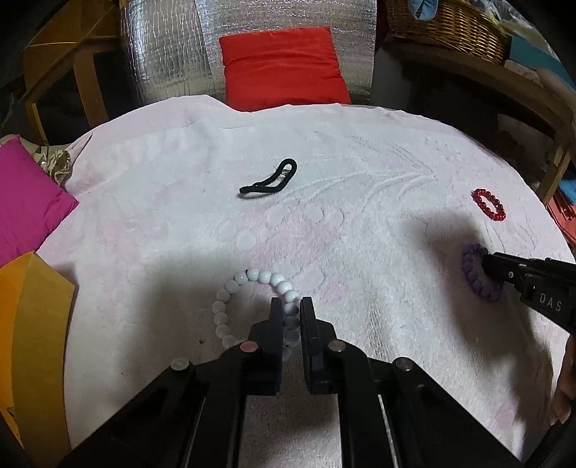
**So how much further back is the spot at (202, 261) than the spot at (292, 373), then? Reply in plain English.**
0.053 meters more distance.

**Could you estimate how far the spot at (217, 195) is from the camera? Reply in plain English.**
0.219 meters from the camera.

**Can you tell how far the spot at (202, 188) is from the camera? Reply in plain English.**
0.231 meters.

**how much further back is the spot at (433, 239) compared to the spot at (440, 283)
Reply in plain English.**
Approximately 0.026 meters.

**distance from camera to the spot at (267, 234)? Reply in plain English.**
It's about 0.178 meters away.

**I want to know how far the spot at (217, 195) is from the spot at (440, 283). Reply in plain English.**
Straight line: 0.222 meters.

